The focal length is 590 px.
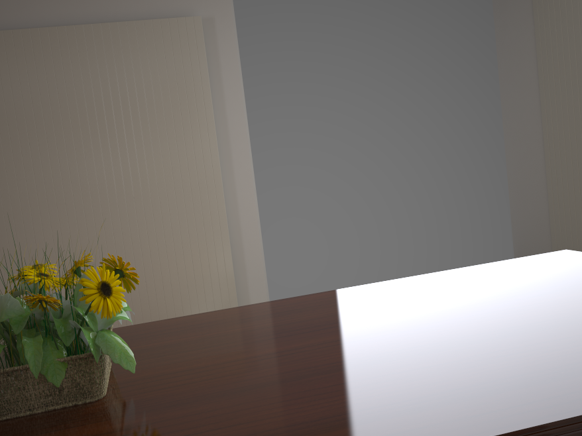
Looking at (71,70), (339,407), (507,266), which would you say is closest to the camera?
(339,407)

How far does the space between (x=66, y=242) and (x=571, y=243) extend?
3140mm

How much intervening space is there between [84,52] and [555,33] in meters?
2.86

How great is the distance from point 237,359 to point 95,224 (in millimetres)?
2820

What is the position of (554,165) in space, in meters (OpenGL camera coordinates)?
(1.68, 0.33, -3.72)

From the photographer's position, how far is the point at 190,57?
3.64 m

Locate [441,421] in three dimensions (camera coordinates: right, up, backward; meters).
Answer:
(0.19, -0.26, -0.77)

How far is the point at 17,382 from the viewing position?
92 cm

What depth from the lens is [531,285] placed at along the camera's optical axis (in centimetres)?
129

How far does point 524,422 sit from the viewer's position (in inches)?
29.4

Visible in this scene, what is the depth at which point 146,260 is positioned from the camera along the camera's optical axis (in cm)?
374

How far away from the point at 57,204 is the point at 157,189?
1.98 feet

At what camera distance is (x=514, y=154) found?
13.6ft

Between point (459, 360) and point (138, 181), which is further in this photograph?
point (138, 181)

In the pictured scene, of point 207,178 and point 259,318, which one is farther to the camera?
point 207,178

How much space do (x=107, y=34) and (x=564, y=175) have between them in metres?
2.96

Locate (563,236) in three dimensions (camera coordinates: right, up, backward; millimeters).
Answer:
(1741, -115, -3747)

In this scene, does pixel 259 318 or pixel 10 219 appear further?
pixel 10 219

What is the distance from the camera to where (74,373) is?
3.09 feet

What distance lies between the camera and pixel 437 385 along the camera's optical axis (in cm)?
88

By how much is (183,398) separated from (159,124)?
9.61 ft

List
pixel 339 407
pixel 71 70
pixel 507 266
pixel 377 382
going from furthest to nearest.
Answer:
pixel 71 70
pixel 507 266
pixel 377 382
pixel 339 407

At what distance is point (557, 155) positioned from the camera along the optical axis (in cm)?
367
